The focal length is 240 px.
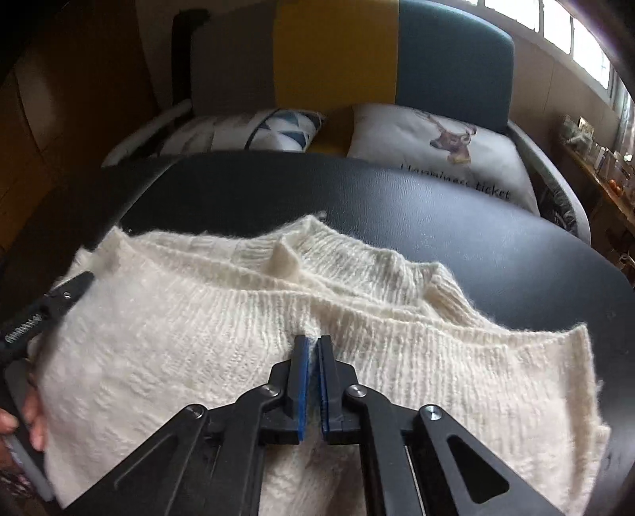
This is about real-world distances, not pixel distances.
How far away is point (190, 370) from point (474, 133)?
2.277ft

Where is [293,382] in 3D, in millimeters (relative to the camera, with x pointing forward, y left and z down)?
(83, 7, 38)

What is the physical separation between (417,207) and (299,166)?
5.38 inches

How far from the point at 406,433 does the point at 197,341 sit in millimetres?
113

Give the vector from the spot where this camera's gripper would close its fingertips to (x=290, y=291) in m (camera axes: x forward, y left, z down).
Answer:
(0.008, 0.013, -0.028)

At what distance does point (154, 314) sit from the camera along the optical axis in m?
0.133

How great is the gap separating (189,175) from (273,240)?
199 mm

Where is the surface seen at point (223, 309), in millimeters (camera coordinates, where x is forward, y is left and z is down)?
(138, 53, 19)

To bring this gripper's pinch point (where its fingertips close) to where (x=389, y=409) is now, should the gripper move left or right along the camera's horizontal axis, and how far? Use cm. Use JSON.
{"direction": "right", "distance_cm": 2.3}

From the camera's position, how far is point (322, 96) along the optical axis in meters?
0.600

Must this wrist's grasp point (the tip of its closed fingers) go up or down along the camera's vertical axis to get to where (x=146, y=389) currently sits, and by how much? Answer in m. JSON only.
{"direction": "down", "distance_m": 0.025}

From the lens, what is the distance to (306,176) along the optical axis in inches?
9.72

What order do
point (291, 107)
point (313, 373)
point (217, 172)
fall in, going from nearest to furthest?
1. point (313, 373)
2. point (217, 172)
3. point (291, 107)

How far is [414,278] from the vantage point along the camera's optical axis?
0.148m

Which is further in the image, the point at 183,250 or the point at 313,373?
the point at 183,250

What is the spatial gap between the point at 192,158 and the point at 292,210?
0.209m

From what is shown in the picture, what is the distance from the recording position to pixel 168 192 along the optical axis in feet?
0.831

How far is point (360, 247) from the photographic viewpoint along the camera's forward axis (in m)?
0.169

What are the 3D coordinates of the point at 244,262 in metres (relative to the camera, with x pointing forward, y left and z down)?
(0.158, 0.045, -0.009)

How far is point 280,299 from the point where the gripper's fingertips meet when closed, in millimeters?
32

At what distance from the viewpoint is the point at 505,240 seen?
7.41 inches

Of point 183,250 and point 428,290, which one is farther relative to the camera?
point 183,250

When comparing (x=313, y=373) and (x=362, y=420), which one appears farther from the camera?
(x=313, y=373)

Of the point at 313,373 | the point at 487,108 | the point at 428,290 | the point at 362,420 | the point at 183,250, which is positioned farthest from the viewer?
the point at 487,108

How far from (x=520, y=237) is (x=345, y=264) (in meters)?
0.207

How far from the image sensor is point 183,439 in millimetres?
51

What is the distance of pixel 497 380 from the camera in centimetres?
10.1
